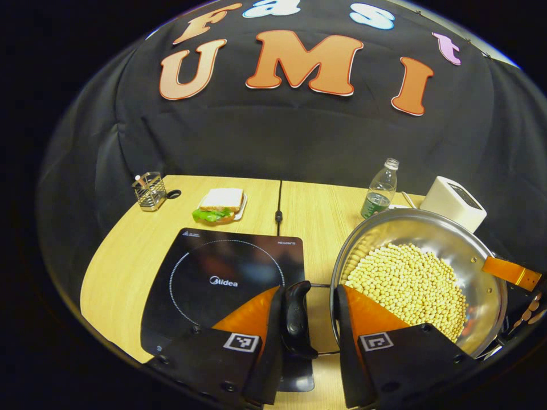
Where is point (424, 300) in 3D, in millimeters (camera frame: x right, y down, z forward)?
(186, 144, 140)

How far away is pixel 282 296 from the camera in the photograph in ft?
0.406

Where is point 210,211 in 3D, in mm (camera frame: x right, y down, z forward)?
(-167, 19, 461)

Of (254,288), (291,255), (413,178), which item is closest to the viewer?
(254,288)

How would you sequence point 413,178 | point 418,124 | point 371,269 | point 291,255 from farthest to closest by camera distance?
point 413,178, point 418,124, point 291,255, point 371,269

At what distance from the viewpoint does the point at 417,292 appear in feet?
0.508

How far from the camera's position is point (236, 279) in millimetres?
281

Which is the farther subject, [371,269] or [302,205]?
[302,205]

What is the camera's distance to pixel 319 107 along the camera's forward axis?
528mm

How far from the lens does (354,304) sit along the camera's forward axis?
9.7 cm

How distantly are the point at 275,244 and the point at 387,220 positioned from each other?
21.7cm

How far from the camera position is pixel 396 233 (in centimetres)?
21.8

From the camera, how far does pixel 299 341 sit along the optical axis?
85 millimetres

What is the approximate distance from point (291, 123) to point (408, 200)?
54.9 cm

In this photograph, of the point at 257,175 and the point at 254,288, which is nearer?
the point at 254,288

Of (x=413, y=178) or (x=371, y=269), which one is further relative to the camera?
(x=413, y=178)

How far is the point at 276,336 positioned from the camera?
2.91 inches

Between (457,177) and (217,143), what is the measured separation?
1162mm

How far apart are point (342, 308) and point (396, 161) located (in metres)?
0.367

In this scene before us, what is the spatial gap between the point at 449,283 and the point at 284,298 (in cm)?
25.3

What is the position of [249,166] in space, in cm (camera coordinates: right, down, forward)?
(-10.1, -17.5, 72.0)

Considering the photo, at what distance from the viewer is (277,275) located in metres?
0.291

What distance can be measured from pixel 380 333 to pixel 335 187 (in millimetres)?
639
